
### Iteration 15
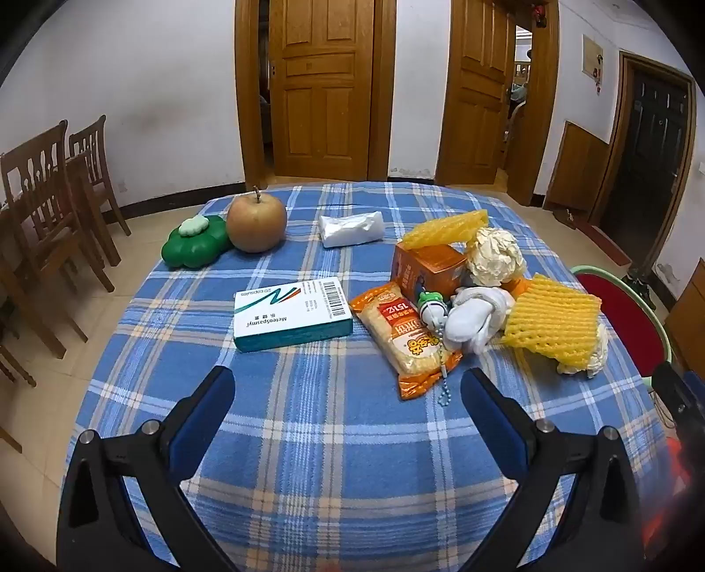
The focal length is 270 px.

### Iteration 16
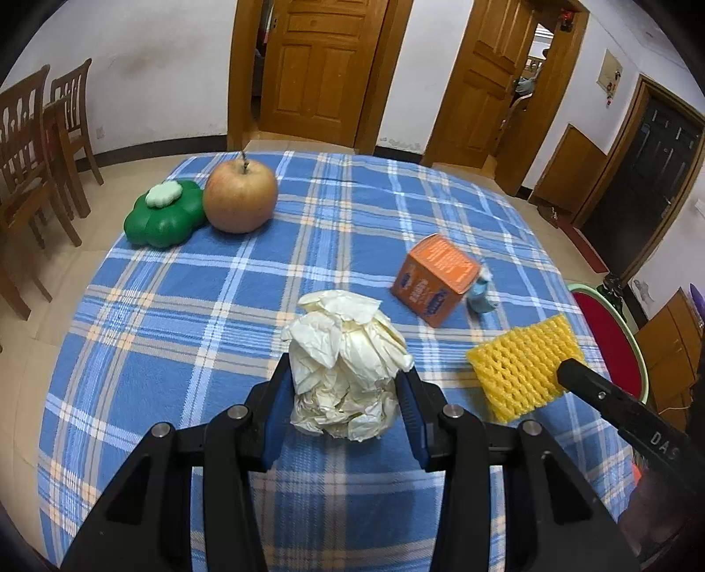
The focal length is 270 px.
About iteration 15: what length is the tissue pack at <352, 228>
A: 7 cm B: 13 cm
A

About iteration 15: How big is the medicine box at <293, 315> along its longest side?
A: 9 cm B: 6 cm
A

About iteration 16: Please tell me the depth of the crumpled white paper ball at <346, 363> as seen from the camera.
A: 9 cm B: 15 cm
A

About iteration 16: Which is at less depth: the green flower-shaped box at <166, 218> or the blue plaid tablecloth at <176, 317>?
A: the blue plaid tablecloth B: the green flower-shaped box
A

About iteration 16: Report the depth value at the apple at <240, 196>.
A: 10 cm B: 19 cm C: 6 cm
B

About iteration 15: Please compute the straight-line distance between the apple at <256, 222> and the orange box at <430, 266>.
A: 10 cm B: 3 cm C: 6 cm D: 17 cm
D

